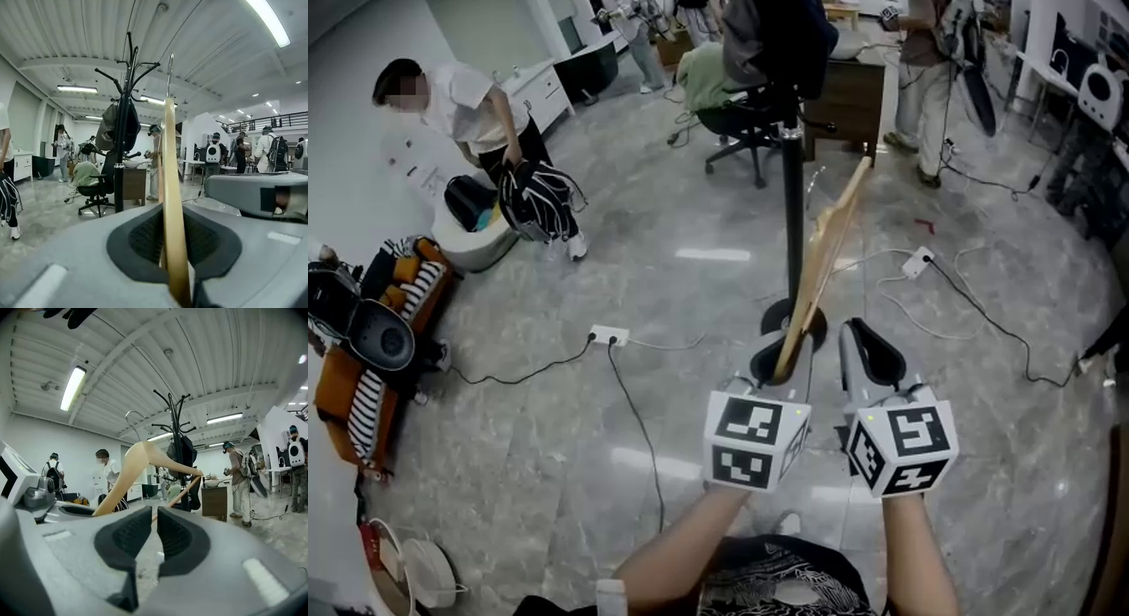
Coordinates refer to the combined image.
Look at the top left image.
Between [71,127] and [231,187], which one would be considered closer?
[231,187]

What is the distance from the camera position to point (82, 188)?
1.553 meters

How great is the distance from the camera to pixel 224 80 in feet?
6.596

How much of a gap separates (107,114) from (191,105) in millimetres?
3842

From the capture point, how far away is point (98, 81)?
2.628 m

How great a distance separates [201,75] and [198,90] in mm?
470

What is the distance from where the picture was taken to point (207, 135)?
4.164 meters

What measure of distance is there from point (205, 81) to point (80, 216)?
3878mm

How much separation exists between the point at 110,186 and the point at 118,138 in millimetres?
1449

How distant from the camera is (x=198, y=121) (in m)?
4.148

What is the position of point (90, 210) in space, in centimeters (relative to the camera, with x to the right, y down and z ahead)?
(-117.3, 100.2, 173.0)

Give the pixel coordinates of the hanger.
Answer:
(172,184)

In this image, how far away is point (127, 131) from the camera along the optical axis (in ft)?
2.036

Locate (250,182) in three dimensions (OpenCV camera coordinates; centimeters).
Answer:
(7.8, 2.4, 6.6)

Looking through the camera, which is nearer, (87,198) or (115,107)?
(115,107)

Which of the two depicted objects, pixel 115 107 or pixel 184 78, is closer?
pixel 115 107

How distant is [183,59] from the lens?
1704mm

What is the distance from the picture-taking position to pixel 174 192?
92 mm
